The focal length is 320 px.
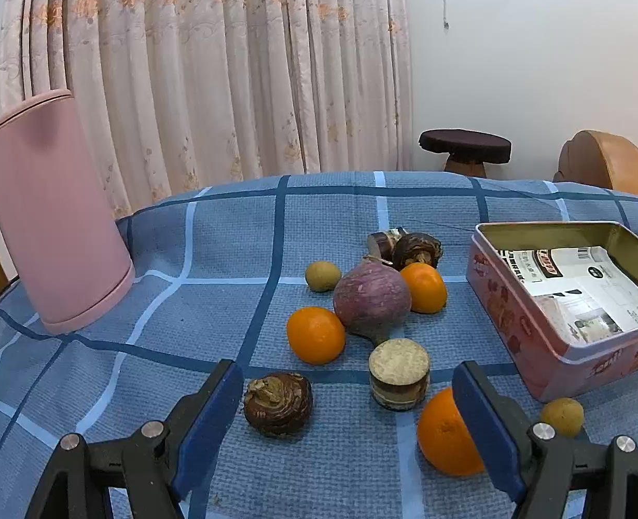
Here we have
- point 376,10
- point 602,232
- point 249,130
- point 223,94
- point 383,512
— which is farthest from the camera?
point 376,10

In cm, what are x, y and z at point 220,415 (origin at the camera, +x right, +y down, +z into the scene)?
(-3.2, 4.9, 8.9)

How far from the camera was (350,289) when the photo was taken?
19.5 cm

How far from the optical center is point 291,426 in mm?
149

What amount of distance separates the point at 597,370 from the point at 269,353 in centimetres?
21.5

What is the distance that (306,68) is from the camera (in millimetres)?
1277

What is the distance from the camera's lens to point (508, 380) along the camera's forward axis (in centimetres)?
16.4

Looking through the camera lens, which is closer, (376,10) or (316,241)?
(316,241)

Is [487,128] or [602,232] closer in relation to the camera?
[602,232]

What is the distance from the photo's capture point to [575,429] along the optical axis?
0.353 feet

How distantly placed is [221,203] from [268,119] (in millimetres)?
1070

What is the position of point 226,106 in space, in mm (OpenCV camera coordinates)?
(-346, -563, 1049)

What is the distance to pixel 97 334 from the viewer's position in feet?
0.78

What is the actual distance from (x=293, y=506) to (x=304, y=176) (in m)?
0.31

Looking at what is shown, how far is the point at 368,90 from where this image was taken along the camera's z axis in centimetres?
183.0

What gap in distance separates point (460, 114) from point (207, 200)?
2.40 meters

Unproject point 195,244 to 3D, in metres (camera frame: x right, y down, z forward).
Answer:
(-0.135, -0.017, 0.329)

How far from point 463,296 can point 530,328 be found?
0.09 m

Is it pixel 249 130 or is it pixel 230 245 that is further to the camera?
pixel 249 130

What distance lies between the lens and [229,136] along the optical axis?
110.5 centimetres

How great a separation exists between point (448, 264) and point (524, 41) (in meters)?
2.41

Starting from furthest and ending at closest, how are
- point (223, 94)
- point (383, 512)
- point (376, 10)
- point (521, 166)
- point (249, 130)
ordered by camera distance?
point (521, 166)
point (376, 10)
point (249, 130)
point (223, 94)
point (383, 512)

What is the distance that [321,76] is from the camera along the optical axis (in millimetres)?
1390
